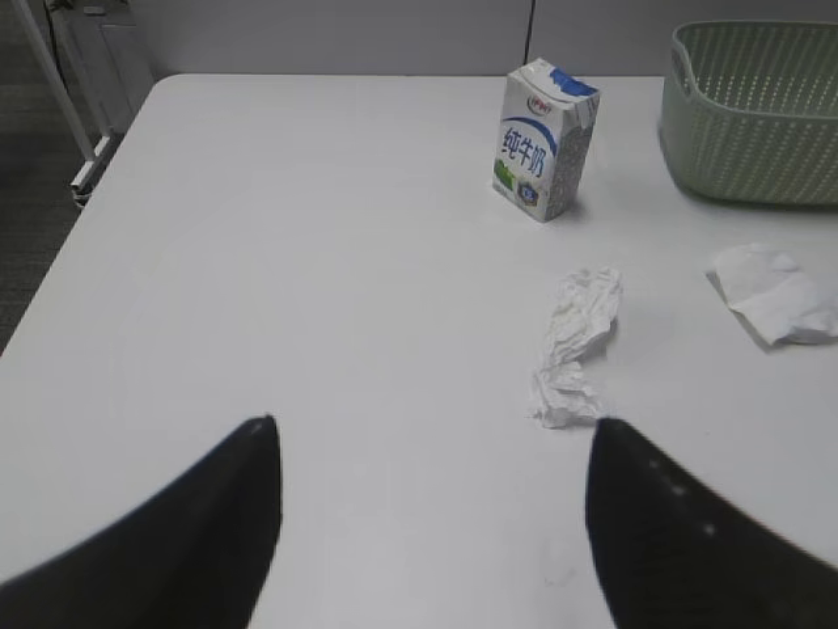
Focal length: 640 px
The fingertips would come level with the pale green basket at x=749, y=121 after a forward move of three hundred eighty-three millimetres.
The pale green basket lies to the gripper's right.
